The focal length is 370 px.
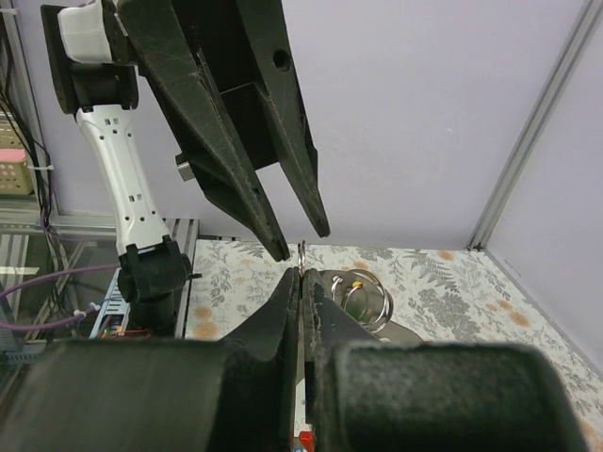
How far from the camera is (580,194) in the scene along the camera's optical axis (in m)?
0.721

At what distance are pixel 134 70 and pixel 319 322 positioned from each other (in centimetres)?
52.2

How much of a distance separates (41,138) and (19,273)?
249 millimetres

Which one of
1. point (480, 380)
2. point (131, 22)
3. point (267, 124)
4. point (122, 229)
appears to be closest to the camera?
point (480, 380)

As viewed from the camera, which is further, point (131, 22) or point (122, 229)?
point (122, 229)

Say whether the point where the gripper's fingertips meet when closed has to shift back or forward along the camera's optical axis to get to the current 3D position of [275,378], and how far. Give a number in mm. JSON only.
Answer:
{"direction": "back", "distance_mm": 104}

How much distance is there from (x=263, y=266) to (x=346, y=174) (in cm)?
28.1

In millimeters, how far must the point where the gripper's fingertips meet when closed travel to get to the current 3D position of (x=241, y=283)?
553

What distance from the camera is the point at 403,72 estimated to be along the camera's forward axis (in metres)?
0.728

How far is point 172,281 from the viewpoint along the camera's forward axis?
498 mm

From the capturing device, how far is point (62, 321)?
0.523 metres

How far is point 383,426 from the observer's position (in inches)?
1.18

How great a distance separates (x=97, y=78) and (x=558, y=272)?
2.932 feet

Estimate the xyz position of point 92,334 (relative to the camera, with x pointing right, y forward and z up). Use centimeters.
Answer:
(-31.0, 53.4, -15.3)

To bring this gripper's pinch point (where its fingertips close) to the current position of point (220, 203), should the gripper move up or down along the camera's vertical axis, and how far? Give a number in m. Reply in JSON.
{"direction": "up", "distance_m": 0.033}

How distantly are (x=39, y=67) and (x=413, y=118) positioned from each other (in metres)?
0.701

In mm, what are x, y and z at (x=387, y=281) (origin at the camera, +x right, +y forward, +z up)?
(171, 764, -105)

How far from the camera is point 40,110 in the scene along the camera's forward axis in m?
0.653

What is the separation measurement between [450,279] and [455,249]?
0.219m

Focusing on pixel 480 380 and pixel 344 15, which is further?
pixel 344 15

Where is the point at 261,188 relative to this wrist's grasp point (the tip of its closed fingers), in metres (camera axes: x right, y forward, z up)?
(-0.018, 0.010, 0.036)

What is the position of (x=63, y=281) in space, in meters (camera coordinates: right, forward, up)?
(-0.413, 0.626, -0.087)

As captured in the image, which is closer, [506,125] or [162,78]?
[162,78]

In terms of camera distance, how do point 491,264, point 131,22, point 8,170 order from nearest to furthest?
point 131,22, point 8,170, point 491,264

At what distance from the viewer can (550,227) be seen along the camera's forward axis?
0.786 m

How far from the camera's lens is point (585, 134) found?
714 millimetres

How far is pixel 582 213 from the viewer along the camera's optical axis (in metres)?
0.716
